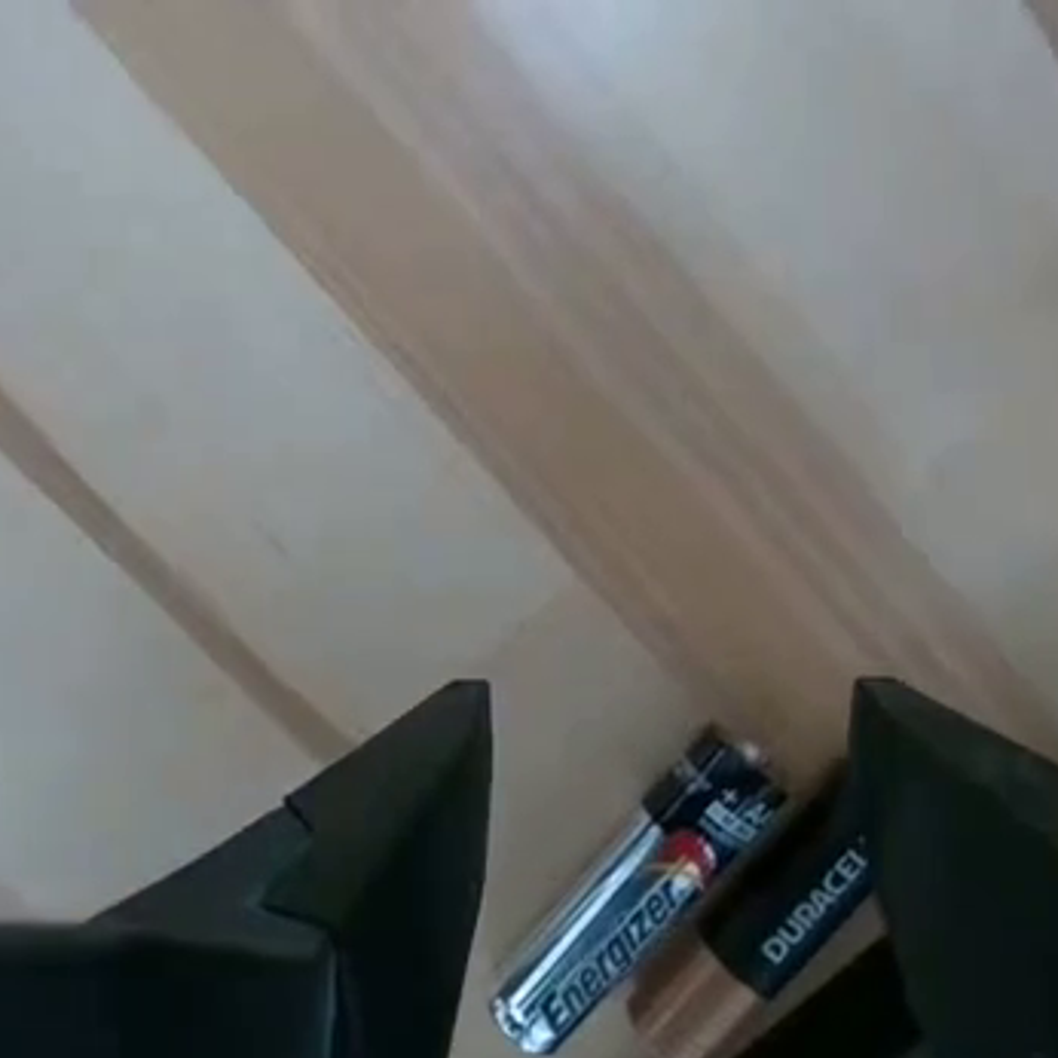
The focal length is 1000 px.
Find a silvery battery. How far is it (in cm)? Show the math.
Position in the image: (713, 805)
Edges: (502, 1030), (761, 752)
Size in the image = √((761 − 502)² + (1030 − 752)²) = 380 px
Actual size ≈ 5.5 cm
Depth = focal length × actual size / size in the image = 1000 × 5.5 / 380 = 14.5 cm
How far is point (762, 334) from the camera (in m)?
0.127
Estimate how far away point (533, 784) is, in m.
0.139
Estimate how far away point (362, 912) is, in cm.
6.4
